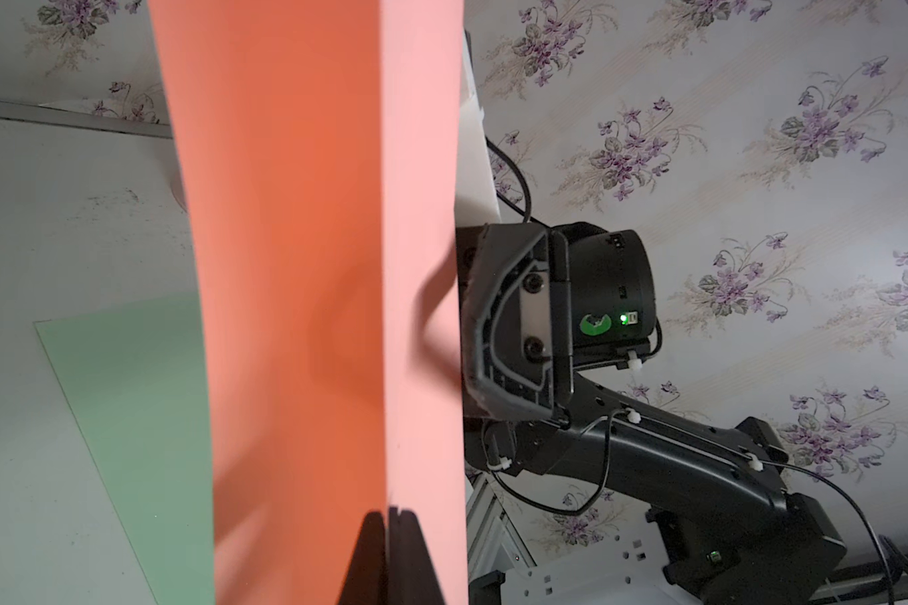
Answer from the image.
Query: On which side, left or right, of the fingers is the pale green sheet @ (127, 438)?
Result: left
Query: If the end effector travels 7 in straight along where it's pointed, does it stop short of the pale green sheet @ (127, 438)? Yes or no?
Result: yes
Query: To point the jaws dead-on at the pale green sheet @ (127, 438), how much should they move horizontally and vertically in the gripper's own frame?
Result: left by 10.0 in / down by 9.2 in
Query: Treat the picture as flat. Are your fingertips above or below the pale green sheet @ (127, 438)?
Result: below
